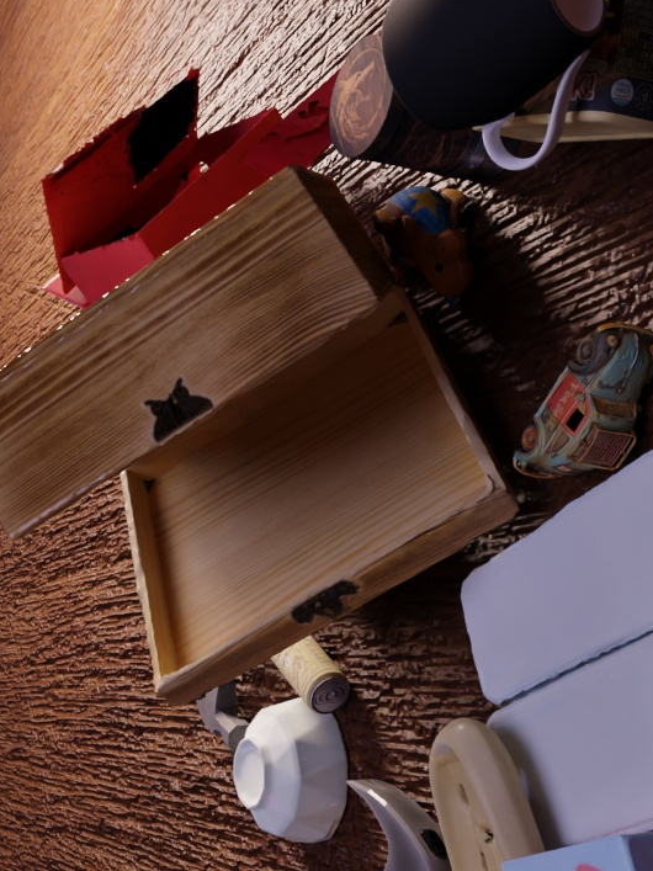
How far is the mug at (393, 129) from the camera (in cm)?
75.5
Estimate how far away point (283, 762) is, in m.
0.890
